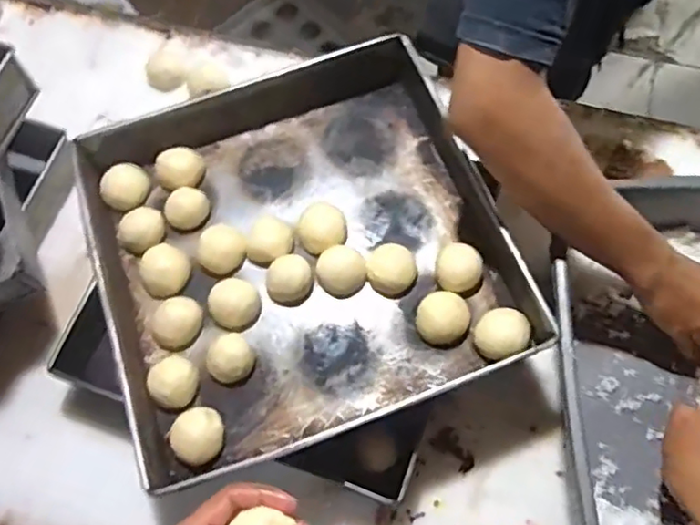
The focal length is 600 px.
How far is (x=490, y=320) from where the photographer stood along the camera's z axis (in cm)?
64.0

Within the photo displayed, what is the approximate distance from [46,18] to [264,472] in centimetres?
79.3

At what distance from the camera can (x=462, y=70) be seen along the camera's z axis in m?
0.545

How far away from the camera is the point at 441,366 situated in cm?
64.4

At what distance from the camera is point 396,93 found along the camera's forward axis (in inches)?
30.64

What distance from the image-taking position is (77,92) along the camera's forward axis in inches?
36.09

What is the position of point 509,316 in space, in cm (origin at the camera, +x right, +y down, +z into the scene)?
(16.9, 5.8, 63.6)

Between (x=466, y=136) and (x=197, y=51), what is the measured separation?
547 millimetres

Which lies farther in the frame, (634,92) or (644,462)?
(634,92)

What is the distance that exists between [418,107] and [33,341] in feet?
1.901

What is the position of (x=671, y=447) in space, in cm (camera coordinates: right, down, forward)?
(30.6, 17.6, 57.0)

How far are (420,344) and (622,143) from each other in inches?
16.65

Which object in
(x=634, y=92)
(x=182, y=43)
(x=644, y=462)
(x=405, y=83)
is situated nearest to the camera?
(x=644, y=462)

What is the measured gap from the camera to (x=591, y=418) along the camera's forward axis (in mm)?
670

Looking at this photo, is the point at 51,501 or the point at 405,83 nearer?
the point at 51,501

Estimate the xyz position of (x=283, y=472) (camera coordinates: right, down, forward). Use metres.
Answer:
(-0.076, 0.241, 0.686)

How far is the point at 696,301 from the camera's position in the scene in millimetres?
613

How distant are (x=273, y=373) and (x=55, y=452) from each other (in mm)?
289

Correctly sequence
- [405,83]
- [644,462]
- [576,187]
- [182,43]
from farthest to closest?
[182,43] → [405,83] → [644,462] → [576,187]

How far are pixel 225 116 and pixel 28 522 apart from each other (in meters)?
0.520

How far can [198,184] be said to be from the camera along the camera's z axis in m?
0.734

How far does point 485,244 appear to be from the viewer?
68.7 centimetres

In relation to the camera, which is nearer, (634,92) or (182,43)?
(182,43)
